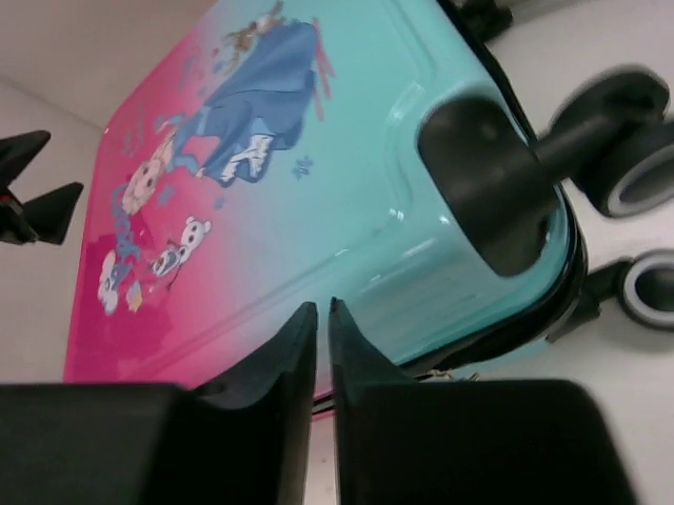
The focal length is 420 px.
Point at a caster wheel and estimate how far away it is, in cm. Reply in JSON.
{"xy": [645, 289], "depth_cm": 29.4}
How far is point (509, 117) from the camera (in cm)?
20.1
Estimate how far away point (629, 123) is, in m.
0.174
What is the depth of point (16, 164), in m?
0.398
